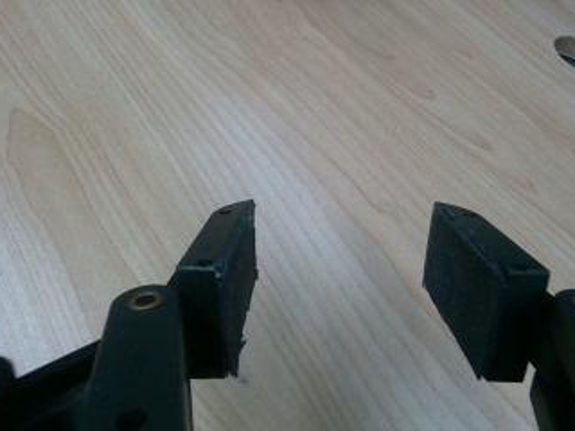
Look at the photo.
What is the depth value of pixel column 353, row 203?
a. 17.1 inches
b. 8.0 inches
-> b. 8.0 inches
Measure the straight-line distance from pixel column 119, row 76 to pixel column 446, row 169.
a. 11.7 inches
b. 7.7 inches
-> b. 7.7 inches
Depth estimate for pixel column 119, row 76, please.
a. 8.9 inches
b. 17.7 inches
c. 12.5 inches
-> a. 8.9 inches
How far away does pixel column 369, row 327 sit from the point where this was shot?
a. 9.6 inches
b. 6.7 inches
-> b. 6.7 inches
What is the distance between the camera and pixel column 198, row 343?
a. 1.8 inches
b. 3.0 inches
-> b. 3.0 inches
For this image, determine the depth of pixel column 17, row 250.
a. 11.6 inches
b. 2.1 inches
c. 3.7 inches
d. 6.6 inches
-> d. 6.6 inches
